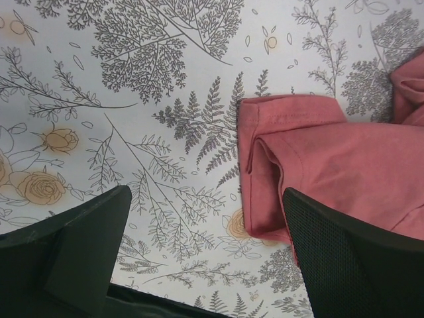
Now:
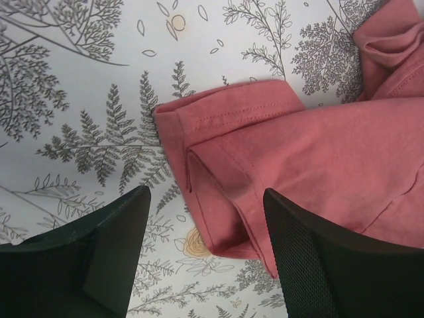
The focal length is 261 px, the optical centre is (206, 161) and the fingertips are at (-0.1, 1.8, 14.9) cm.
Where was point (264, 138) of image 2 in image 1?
[317, 137]
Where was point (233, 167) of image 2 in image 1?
[291, 155]
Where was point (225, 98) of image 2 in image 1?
[291, 103]
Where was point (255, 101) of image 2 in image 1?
[313, 109]
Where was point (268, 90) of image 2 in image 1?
[323, 103]
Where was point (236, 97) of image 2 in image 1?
[299, 104]
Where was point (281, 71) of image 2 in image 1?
[333, 92]
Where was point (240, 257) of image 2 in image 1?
[274, 241]
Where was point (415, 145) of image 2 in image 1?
out of view
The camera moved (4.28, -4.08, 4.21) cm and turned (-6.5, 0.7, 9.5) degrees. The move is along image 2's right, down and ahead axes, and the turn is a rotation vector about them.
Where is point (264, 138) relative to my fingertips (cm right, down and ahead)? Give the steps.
Match in image 1: (317, 137)
Lens distortion: small
With the camera's turn undone = (317, 137) rotated by (6.5, -0.7, -9.5) degrees = (308, 89)
Shift in y = 89 - 138 = -49 px
Pixels from centre = 89 - 161 = -72 px
Depth = (focal length × move down - pixels from centre × move ahead) / shift = (261 × (-4.08) - (-72) × 4.21) / (-49) = (-1064.88 - (-303.12)) / (-49) = -761.76 / (-49) = 15.5 cm
Right of the camera = (x - centre x) × depth / focal length = (264 - 206) × 15.5 / 261 = 3.4 cm
Down from the camera = (y - centre y) × depth / focal length = (138 - 161) × 15.5 / 261 = -1.4 cm
From the fingertips = (right, down, depth) - fingertips = (3.4, -1.4, 15.5) - (-0.1, 1.8, 14.9) = (3.5, -3.2, 0.6) cm
Between the fingers? no
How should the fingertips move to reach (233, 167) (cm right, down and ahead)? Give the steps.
Match in image 1: (291, 155)
Lens distortion: small
With the camera's turn undone = (291, 155) rotated by (6.5, -0.7, -9.5) degrees = (284, 112)
Shift in y = 112 - 167 = -55 px
Pixels from centre = 112 - 161 = -49 px
Depth = (focal length × move down - pixels from centre × move ahead) / shift = (261 × (-4.08) - (-49) × 4.21) / (-55) = (-1064.88 - (-206.29)) / (-55) = -858.59 / (-55) = 15.6 cm
Right of the camera = (x - centre x) × depth / focal length = (233 - 206) × 15.6 / 261 = 1.6 cm
Down from the camera = (y - centre y) × depth / focal length = (167 - 161) × 15.6 / 261 = 0.4 cm
From the fingertips = (right, down, depth) - fingertips = (1.6, 0.4, 15.6) - (-0.1, 1.8, 14.9) = (1.7, -1.4, 0.7) cm
Between the fingers? maybe
